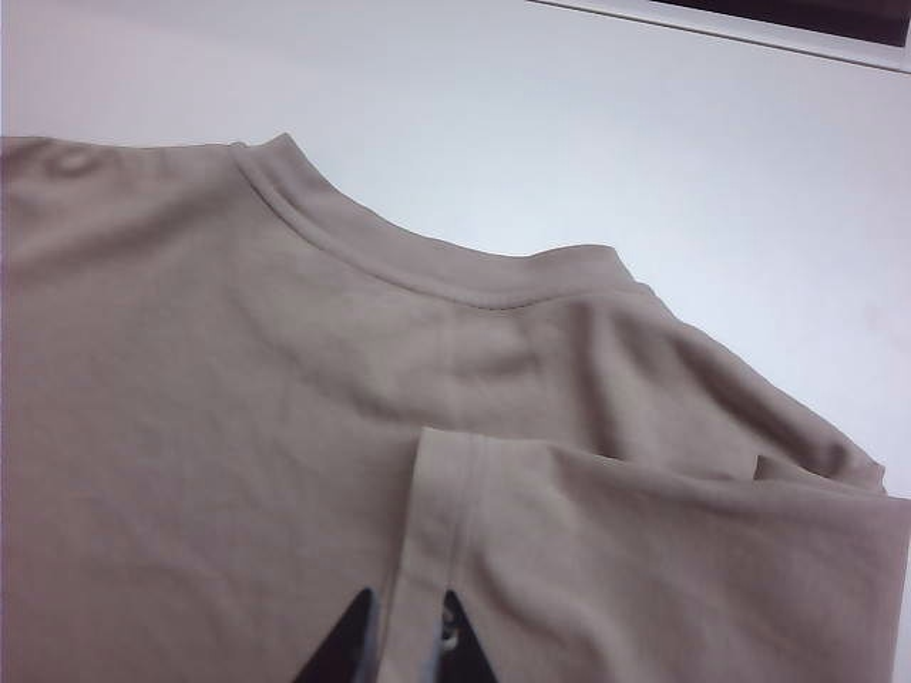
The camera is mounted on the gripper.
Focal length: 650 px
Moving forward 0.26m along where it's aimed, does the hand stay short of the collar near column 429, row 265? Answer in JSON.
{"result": false}

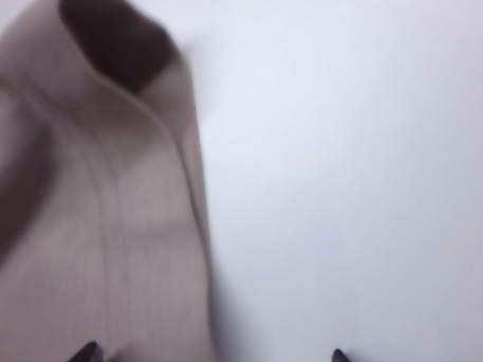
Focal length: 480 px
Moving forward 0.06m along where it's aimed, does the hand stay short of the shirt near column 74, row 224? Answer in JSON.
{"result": false}

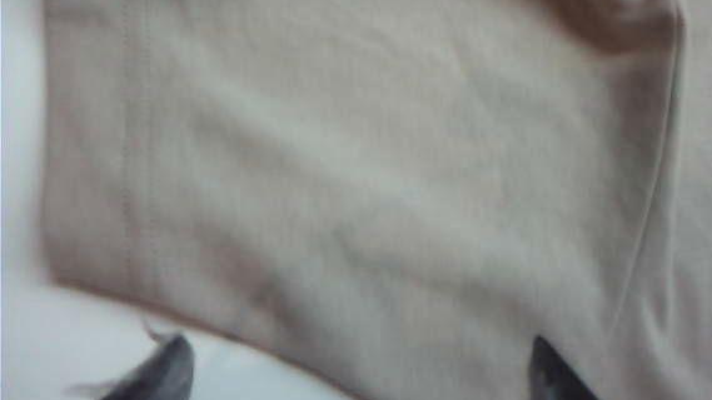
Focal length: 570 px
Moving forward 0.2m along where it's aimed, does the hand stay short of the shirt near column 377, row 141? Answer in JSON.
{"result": false}

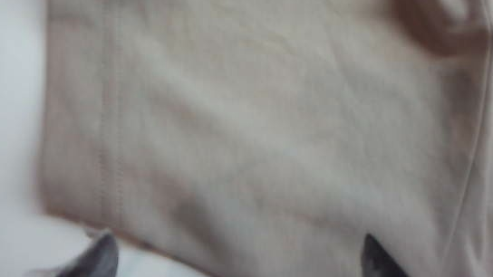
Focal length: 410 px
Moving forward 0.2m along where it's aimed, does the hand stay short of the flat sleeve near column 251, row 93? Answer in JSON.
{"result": false}

